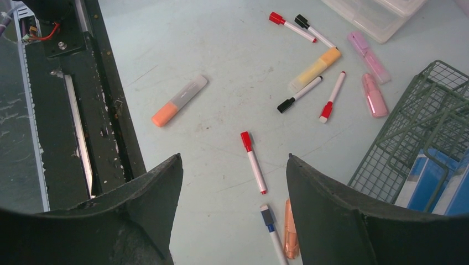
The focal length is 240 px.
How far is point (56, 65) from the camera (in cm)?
43.7
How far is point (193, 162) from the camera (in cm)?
39.3
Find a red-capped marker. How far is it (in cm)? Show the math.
Pixel: (245, 134)
Endpoints: (243, 132), (264, 193)
Apparent size = √((264 - 243)² + (193 - 132)²) = 65 px
Real size ≈ 10.4 cm
Depth = focal length · real size / apparent size = 240 · 10.4 / 65 = 38.4 cm
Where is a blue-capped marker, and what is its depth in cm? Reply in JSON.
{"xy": [267, 217], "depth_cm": 35.8}
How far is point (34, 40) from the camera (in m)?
0.449
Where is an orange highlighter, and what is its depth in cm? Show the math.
Pixel: (165, 114)
Endpoints: (155, 123), (203, 77)
Apparent size = √((203 - 155)² + (123 - 77)²) = 66 px
Real size ≈ 11.9 cm
Depth = focal length · real size / apparent size = 240 · 11.9 / 66 = 43.3 cm
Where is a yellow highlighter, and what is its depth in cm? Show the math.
Pixel: (329, 57)
Endpoints: (291, 90), (338, 50)
Apparent size = √((338 - 291)² + (90 - 50)²) = 62 px
Real size ≈ 11.8 cm
Depth = focal length · real size / apparent size = 240 · 11.8 / 62 = 45.7 cm
